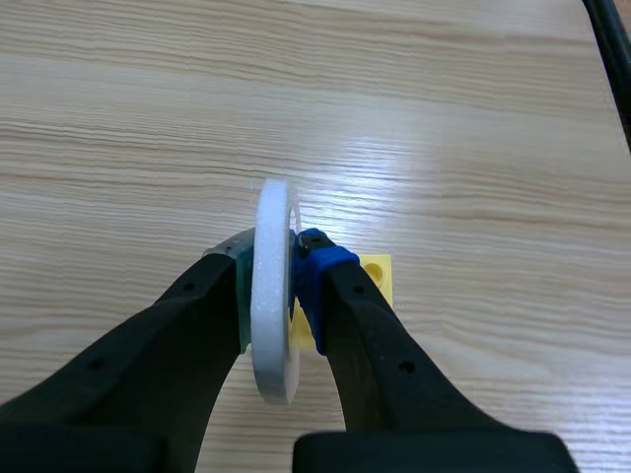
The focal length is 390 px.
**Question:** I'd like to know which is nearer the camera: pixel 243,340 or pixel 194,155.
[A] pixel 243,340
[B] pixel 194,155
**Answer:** A

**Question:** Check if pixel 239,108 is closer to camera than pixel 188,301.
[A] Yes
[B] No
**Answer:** B

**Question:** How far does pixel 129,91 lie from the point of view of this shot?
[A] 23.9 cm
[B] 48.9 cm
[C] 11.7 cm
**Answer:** A

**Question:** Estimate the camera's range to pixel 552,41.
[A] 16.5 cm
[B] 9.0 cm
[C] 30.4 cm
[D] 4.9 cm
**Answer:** C

